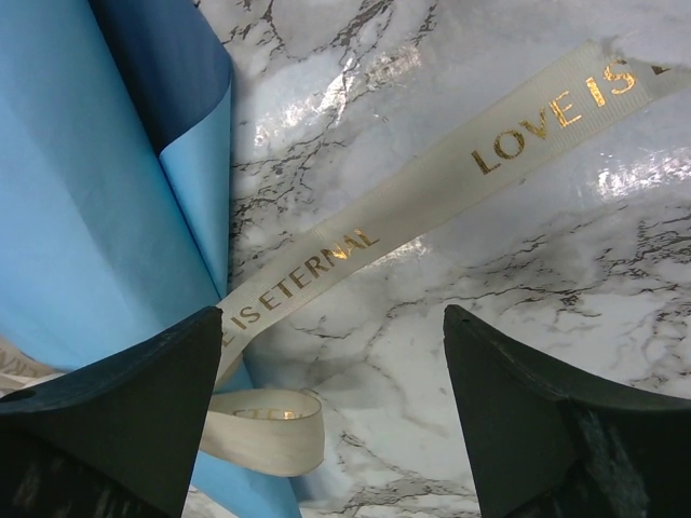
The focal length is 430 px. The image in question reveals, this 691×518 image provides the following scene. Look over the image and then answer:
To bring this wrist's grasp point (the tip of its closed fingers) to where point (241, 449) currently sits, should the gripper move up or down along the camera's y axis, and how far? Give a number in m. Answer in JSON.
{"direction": "down", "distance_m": 0.060}

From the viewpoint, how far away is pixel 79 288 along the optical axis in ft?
0.544

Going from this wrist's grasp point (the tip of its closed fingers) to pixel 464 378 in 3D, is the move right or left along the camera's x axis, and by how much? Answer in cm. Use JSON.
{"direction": "right", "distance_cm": 4.1}

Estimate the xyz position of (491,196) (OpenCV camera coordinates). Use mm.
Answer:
(50, -23, 149)

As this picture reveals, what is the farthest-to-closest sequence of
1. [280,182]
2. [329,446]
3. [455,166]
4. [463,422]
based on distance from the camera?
1. [329,446]
2. [280,182]
3. [455,166]
4. [463,422]

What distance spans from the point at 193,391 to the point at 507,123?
0.128 metres

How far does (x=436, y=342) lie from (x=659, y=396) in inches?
4.40

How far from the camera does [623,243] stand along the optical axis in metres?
0.141

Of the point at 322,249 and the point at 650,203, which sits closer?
the point at 650,203

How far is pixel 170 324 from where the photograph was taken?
17.8 cm

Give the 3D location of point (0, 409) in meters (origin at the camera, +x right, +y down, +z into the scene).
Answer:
(-0.054, 0.023, 0.065)

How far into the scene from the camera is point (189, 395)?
0.387 feet

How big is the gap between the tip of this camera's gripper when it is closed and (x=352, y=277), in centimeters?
3.8

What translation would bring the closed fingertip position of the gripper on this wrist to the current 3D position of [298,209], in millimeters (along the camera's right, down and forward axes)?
(-15, -41, 29)

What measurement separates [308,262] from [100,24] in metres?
0.127

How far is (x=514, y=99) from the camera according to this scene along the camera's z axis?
134 mm

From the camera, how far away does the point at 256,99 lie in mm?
163

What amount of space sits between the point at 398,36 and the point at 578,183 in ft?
0.249

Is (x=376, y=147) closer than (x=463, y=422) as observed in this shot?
No

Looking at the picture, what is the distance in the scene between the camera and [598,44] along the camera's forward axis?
120 mm

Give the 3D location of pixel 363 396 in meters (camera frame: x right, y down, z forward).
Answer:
(0.007, 0.068, 0.213)

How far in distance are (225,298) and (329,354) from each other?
0.059 m

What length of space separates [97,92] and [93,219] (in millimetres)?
46

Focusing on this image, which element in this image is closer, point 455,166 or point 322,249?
point 455,166

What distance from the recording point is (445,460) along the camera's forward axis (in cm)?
21.4

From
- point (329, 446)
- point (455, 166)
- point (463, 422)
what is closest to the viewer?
point (463, 422)

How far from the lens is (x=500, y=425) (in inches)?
3.78
